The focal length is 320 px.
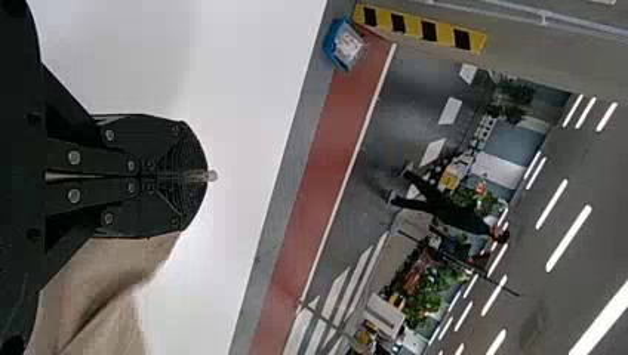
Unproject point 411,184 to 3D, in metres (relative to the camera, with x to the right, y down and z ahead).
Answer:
(2.037, 0.169, 6.754)

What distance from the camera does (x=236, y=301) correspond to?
603 mm

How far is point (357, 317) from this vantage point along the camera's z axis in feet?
25.962

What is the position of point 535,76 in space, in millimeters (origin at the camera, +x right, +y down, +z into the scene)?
(1346, -610, 1933)

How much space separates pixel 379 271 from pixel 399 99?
551.7 cm

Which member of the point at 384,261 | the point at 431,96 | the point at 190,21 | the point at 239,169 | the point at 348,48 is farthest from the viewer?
the point at 384,261

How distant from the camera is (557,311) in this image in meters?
4.321

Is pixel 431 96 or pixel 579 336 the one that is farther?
pixel 431 96

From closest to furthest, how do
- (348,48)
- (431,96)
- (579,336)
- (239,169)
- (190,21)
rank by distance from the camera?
(190,21)
(239,169)
(348,48)
(579,336)
(431,96)

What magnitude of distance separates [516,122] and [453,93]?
8.510m

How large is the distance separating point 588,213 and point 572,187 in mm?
1749

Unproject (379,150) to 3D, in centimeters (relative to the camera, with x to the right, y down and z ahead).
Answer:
(78.8, -31.3, 385.5)

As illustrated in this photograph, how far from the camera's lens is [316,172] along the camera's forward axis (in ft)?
8.536

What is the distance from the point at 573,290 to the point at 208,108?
17.782ft

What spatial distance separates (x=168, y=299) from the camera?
1.463ft

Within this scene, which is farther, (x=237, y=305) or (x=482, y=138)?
(x=482, y=138)

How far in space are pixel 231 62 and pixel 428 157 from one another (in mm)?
7274

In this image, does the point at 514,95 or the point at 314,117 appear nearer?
the point at 314,117

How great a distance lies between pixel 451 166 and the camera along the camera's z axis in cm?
837.4

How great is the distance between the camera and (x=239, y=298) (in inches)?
23.78

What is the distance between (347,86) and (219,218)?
2128 mm

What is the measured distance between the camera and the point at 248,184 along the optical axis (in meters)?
0.481

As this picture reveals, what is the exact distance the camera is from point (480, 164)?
14368 mm
